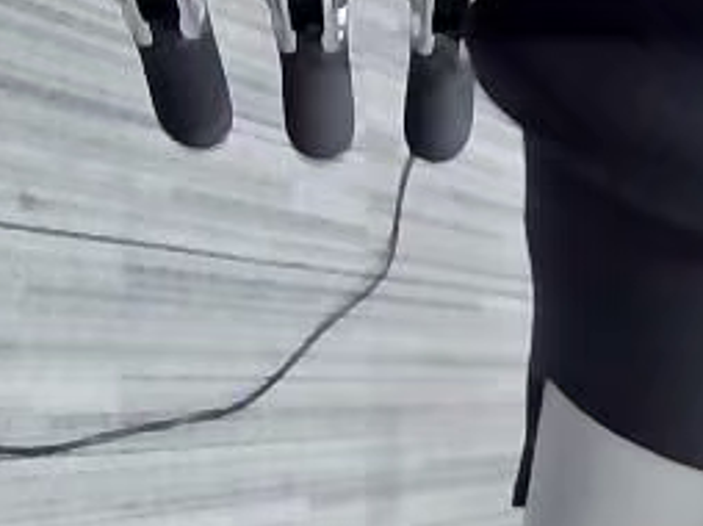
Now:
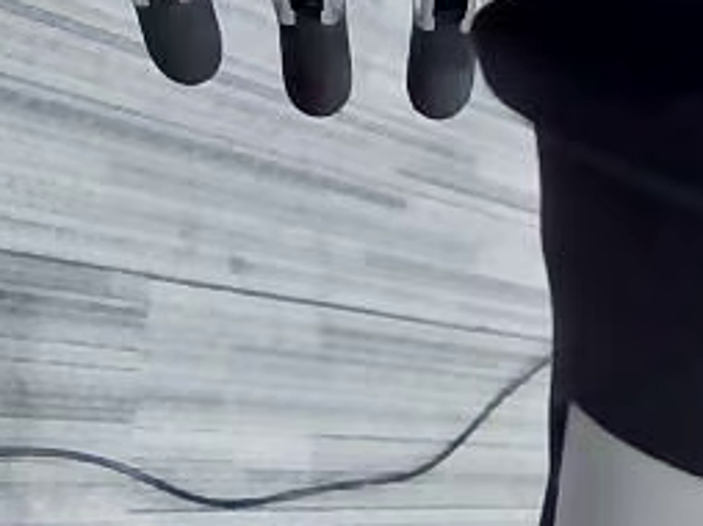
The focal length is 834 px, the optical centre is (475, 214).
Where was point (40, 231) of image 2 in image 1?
out of view
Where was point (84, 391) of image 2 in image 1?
out of view
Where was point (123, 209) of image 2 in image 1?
out of view
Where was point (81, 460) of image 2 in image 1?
out of view
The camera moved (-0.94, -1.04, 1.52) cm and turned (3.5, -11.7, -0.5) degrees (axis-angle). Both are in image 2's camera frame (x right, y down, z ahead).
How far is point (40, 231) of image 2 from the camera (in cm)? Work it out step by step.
Same point in image 1: out of view, so can't triangulate
Depth ≈ 57.0 cm
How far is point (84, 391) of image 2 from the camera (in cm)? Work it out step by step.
Same point in image 1: out of view, so can't triangulate
Depth ≈ 57.4 cm
